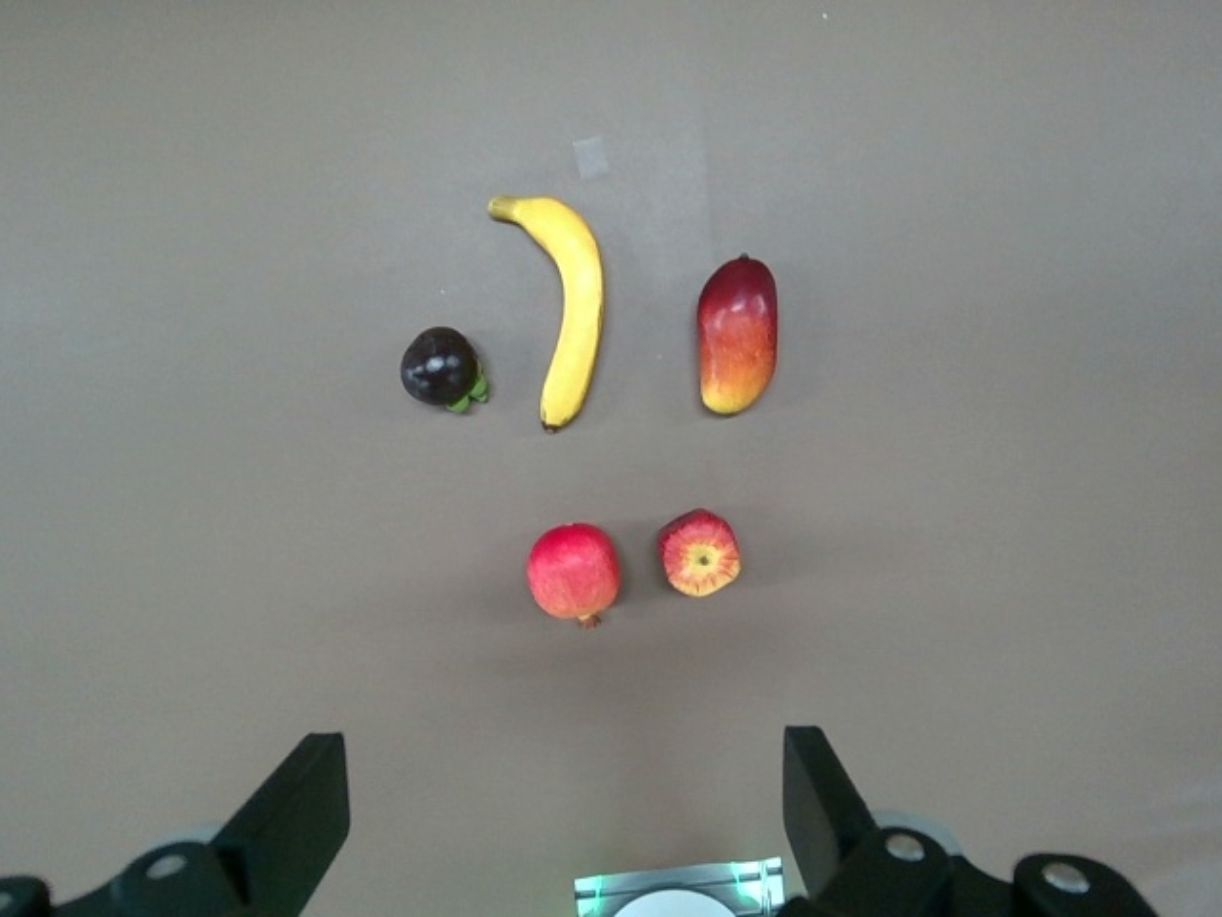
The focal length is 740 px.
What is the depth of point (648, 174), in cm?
60.2
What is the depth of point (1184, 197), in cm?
60.2
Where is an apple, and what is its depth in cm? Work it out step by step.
Pixel: (697, 549)
Edges: (681, 516), (717, 590)
Size in the image = sqrt((717 - 681)**2 + (590 - 516)**2) = 82 px
Actual size ~ 6.5 cm
Depth = focal length * actual size / size in the image = 740 * 6.5 / 82 = 58.7 cm
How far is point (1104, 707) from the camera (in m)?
0.666
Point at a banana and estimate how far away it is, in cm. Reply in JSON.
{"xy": [548, 220], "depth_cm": 58.3}
